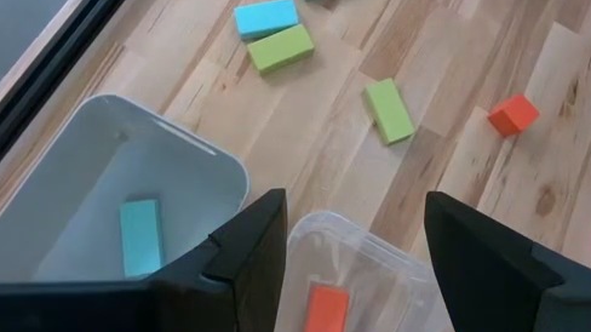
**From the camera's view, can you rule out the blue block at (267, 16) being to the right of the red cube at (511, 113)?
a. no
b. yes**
b

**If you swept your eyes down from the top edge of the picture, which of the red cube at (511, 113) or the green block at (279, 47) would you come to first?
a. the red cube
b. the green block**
b

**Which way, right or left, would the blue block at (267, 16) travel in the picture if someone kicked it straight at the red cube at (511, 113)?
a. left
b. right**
b

